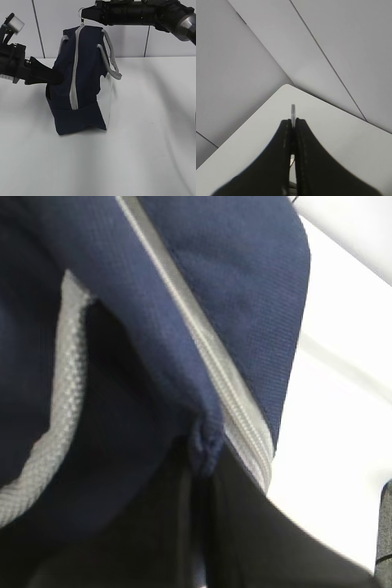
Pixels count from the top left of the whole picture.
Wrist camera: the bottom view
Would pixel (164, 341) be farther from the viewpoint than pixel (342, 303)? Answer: no
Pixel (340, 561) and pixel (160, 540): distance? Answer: 2.8 centimetres
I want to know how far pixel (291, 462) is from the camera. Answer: 38.8 centimetres
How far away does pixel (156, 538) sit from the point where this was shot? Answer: 6.7 centimetres
